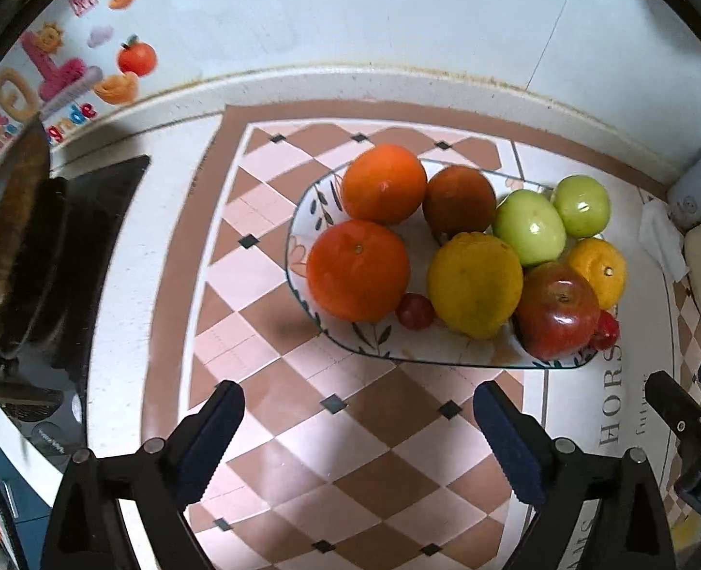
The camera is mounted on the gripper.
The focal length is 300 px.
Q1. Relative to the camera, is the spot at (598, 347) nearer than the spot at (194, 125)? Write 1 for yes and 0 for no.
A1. 1

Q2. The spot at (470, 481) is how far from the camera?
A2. 171 millimetres

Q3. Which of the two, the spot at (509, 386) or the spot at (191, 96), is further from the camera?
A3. the spot at (191, 96)

